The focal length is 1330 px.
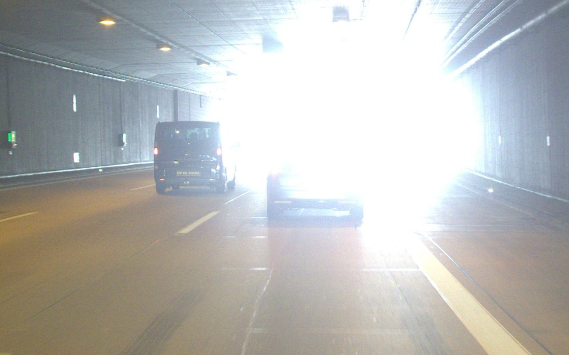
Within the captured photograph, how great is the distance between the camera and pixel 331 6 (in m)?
35.9

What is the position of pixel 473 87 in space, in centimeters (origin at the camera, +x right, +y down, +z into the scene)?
(802, -381, 5608)

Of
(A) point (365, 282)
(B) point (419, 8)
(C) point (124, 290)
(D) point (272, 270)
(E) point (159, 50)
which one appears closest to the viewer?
(C) point (124, 290)

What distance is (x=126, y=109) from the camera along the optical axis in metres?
63.5

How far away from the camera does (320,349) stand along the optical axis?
32.0 ft

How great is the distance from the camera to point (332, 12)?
37877 mm

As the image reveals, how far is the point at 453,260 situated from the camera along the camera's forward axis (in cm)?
1695

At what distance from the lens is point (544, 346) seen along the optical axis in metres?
9.88

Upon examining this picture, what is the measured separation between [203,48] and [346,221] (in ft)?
92.2

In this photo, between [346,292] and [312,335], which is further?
[346,292]

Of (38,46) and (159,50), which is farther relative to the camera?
(159,50)

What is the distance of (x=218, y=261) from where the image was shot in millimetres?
16576

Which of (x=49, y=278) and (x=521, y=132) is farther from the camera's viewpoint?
(x=521, y=132)

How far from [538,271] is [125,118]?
49.0m

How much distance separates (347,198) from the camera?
901 inches

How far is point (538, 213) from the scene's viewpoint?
26.9m

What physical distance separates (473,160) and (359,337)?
48.6 metres

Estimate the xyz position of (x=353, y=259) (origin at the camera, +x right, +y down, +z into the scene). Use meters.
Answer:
(0.89, 1.05, 17.05)

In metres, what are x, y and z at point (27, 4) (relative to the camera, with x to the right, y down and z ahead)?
(-6.42, -4.32, 33.27)

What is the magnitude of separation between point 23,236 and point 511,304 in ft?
33.1

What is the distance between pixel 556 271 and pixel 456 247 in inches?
139

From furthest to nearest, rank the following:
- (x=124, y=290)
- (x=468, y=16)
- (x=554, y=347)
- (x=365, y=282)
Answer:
(x=468, y=16) > (x=365, y=282) > (x=124, y=290) > (x=554, y=347)

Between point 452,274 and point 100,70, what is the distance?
4420 centimetres
